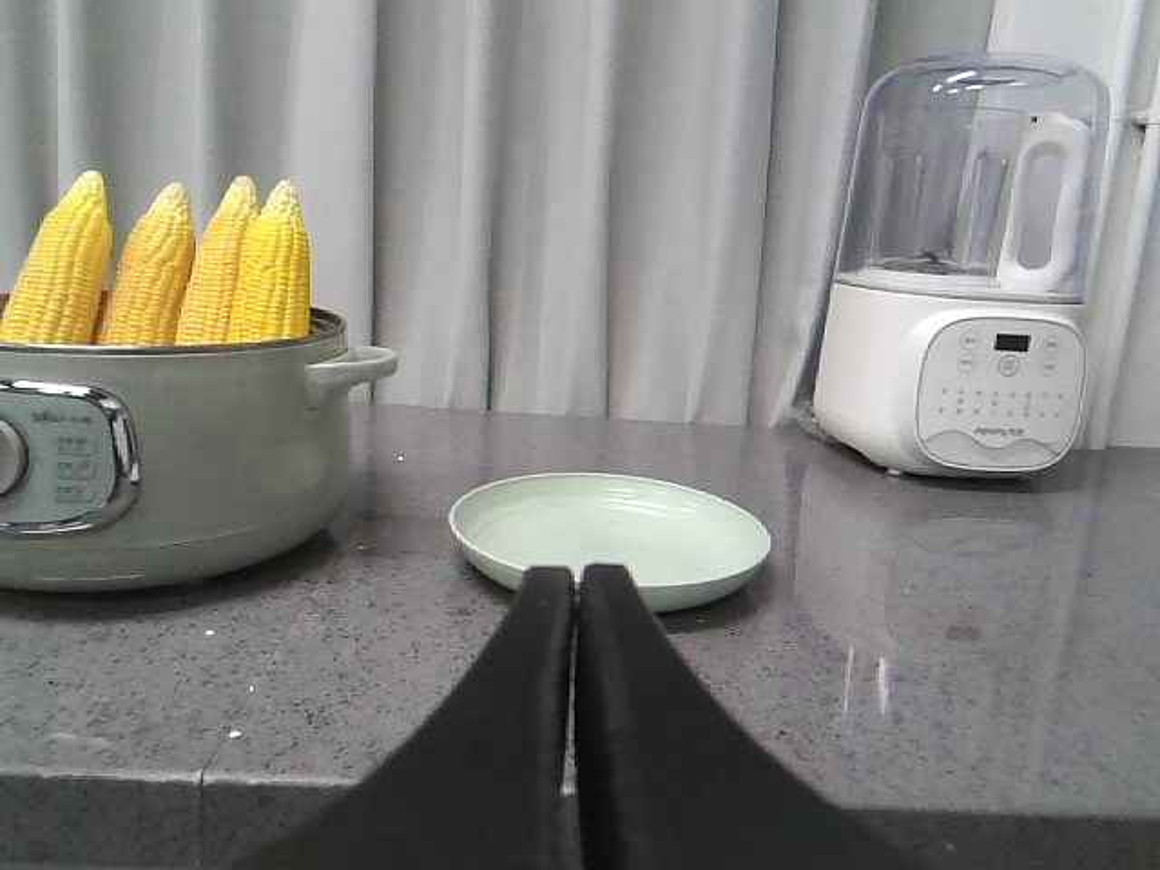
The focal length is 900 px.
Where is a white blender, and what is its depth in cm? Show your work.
Location: (952, 363)
Endpoints: (942, 473), (977, 54)
Span in pixels = √((977 − 942)² + (473 − 54)²) = 420 px
Physical span ≈ 35.9 cm
Depth = focal length × physical span ÷ span in pixels = 900 × 35.9 ÷ 420 = 76.9 cm
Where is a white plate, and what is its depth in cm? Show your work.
Location: (691, 544)
Endpoints: (450, 514), (762, 561)
Span in pixels = √((762 − 450)² + (561 − 514)²) = 316 px
Physical span ≈ 19.2 cm
Depth = focal length × physical span ÷ span in pixels = 900 × 19.2 ÷ 316 = 54.7 cm
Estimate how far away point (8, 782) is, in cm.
33.4
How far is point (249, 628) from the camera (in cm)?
45.3
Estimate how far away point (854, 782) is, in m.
0.364
